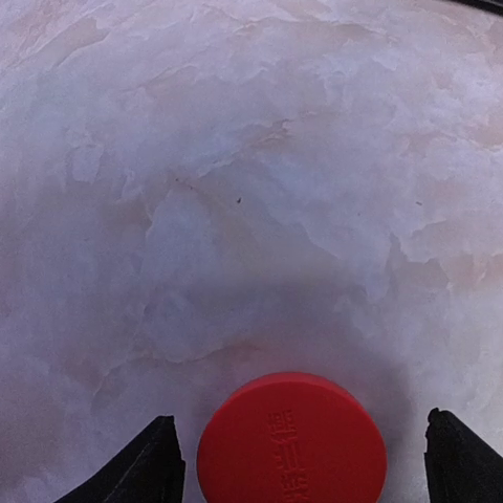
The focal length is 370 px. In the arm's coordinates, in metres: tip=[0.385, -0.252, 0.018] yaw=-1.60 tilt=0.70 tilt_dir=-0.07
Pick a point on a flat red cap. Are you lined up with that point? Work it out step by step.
Flat red cap: at (292, 440)
Spot straight below the gripper: (303, 435)
Offset right in the picture ≈ -0.003 m
Offset up in the picture ≈ 0.001 m
Picture right, in the arm's axes = (cos(yaw), sin(yaw)) = (cos(-1.60), sin(-1.60)) = (-0.029, -1.000)
Picture up, in the arm's axes = (-sin(yaw), cos(yaw)) = (1.000, -0.029)
Move = offset right × picture right + offset up × picture up = -0.003 × (-0.029, -1.000) + 0.001 × (1.000, -0.029) = (0.001, 0.003) m
Goal = tip + move = (0.385, -0.252) + (0.001, 0.003) = (0.386, -0.249) m
Distance to move = √(0.001² + 0.003²) = 0.003 m
Lined up (within 0.02 m)? 0.003 < 0.02, so yes
